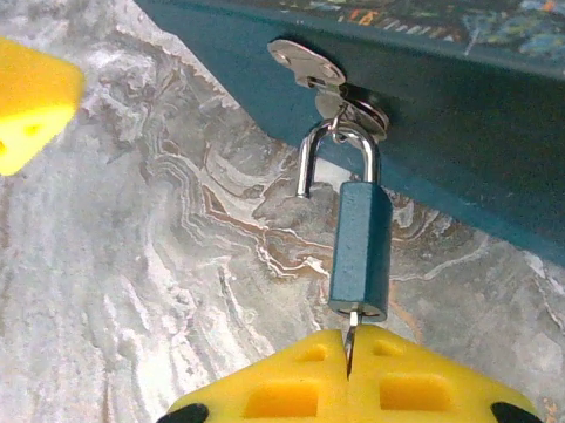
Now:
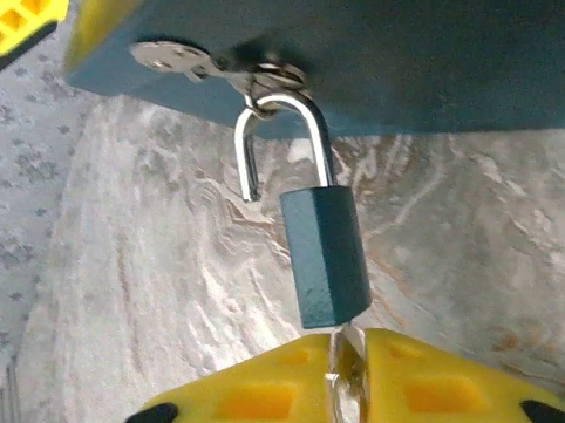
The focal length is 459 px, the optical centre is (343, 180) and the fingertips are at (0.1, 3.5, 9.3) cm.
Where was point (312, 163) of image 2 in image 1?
[334, 190]
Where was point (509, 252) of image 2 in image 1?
[541, 338]
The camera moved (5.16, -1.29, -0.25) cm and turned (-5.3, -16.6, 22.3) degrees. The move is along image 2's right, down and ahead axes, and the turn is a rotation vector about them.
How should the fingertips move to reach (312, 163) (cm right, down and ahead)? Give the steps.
In image 1: (334, 190)
Lens distortion: small
Without the rotation = (334, 190) rotated by (5.3, 16.6, -22.3) degrees = (463, 124)
Shift in x = 463 − 312 = 151 px
Pixels from centre = 463 − 343 = 120 px
Depth = (focal length × move right − pixels from centre × move ahead) ÷ shift = (459 × 5.16 − 120 × (-0.25)) ÷ 151 = (2368.44 − (-30)) ÷ 151 = 2398.44 ÷ 151 = 15.9 cm
Right of the camera = (x − centre x) × depth ÷ focal length = (312 − 343) × 15.9 ÷ 459 = -1.1 cm
Down from the camera = (y − centre y) × depth ÷ focal length = (163 − 180) × 15.9 ÷ 459 = -0.6 cm
From the fingertips = (right, down, depth) − fingertips = (-1.1, -0.6, 15.9) − (0.1, 3.5, 9.3) = (-1.2, -4.1, 6.6) cm
Between the fingers? no
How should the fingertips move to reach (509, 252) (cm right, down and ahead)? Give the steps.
In image 1: (541, 338)
Lens distortion: small
Without the rotation = (541, 338) rotated by (5.3, 16.6, -22.3) degrees = (767, 190)
Shift in x = 767 − 509 = 258 px
Pixels from centre = 767 − 343 = 424 px
Depth = (focal length × move right − pixels from centre × move ahead) ÷ shift = (459 × 5.16 − 424 × (-0.25)) ÷ 258 = (2368.44 − (-106)) ÷ 258 = 2474.44 ÷ 258 = 9.6 cm
Right of the camera = (x − centre x) × depth ÷ focal length = (509 − 343) × 9.6 ÷ 459 = 3.5 cm
Down from the camera = (y − centre y) × depth ÷ focal length = (252 − 180) × 9.6 ÷ 459 = 1.5 cm
From the fingertips = (right, down, depth) − fingertips = (3.5, 1.5, 9.6) − (0.1, 3.5, 9.3) = (3.4, -2.0, 0.3) cm
Between the fingers? maybe
